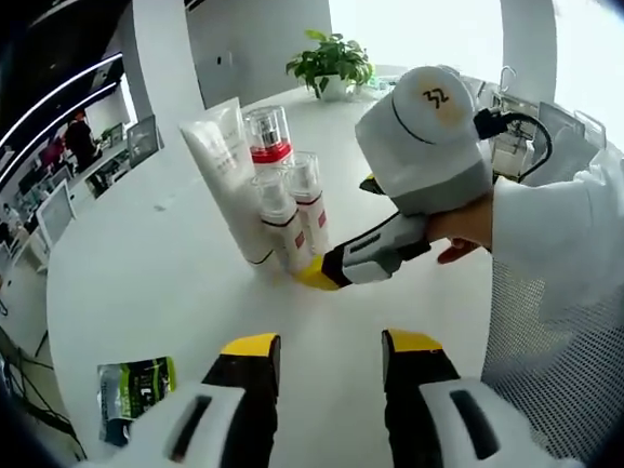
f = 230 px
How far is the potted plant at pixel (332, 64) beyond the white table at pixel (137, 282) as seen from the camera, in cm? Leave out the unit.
49.1
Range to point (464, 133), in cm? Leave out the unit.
8.0
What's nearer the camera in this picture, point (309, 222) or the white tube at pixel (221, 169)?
white tube at pixel (221, 169)
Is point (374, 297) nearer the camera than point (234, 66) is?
Yes.
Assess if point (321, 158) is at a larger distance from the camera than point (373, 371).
Yes.
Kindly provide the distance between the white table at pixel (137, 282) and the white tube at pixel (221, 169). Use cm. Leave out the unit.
26.5
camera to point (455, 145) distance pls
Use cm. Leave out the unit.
8.6
